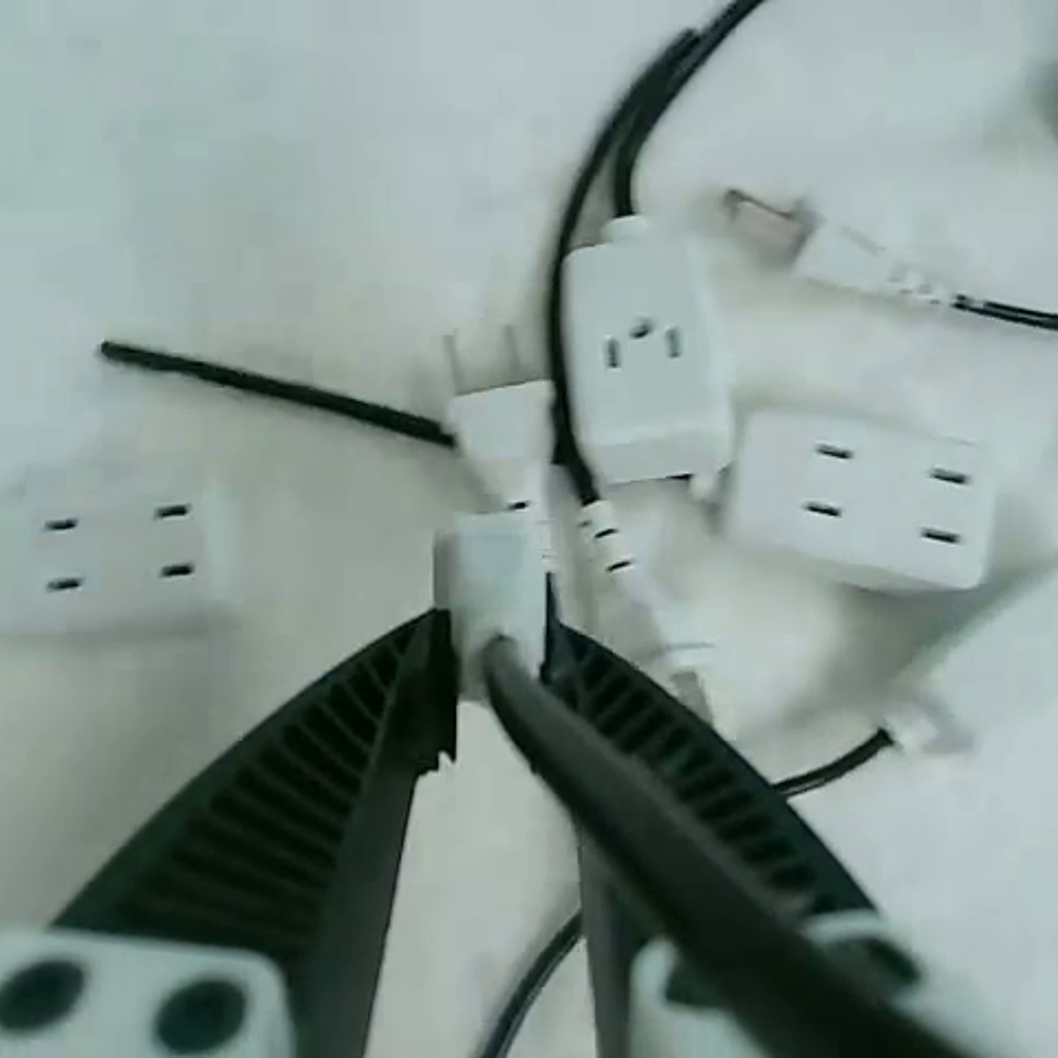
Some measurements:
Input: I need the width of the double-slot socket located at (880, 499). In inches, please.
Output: 1.2 inches
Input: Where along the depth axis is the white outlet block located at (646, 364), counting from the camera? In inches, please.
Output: 7.8 inches
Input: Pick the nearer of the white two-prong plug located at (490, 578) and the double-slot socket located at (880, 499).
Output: The white two-prong plug
